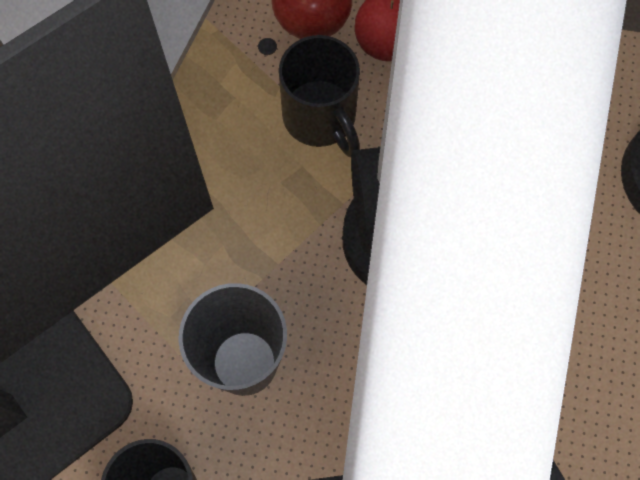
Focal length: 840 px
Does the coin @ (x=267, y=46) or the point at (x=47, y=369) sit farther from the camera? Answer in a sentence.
In terms of distance to the camera, between the coin @ (x=267, y=46) and the point at (x=47, y=369) the larger belongs to the coin @ (x=267, y=46).
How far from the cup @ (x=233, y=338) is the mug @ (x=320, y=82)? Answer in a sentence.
The actual distance between the mug @ (x=320, y=82) and the cup @ (x=233, y=338) is close to 270 mm.
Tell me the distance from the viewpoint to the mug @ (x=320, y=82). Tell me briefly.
Measured from the camera, the mug @ (x=320, y=82) is 840 mm away.
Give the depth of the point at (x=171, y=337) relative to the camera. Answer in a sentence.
The distance between the lens and the point at (x=171, y=337) is 760 mm.
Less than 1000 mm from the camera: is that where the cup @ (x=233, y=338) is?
yes
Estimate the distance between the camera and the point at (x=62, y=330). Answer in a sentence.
The point at (x=62, y=330) appears at a camera distance of 751 mm.
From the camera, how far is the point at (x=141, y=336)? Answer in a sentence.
In this image, the depth of the point at (x=141, y=336) is roughly 760 mm.
